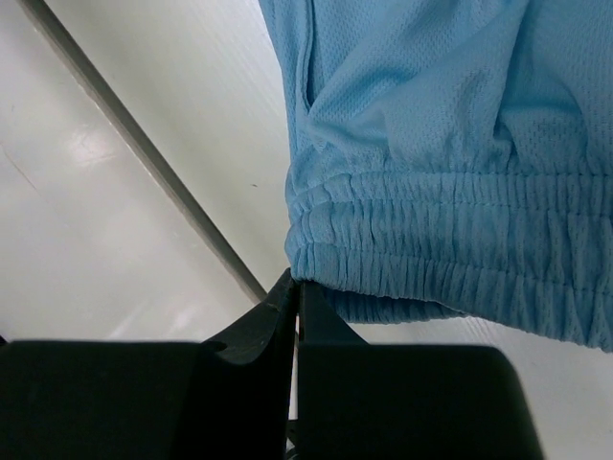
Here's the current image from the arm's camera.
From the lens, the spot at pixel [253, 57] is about 18.9 cm away.
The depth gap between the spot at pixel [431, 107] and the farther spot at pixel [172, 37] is 7.0 cm.
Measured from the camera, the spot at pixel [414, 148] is 13.7 cm away.
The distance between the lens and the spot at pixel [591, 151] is 12.1 cm.
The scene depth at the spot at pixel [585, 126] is 12.4 cm.
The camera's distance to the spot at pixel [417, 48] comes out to 14.1 cm.
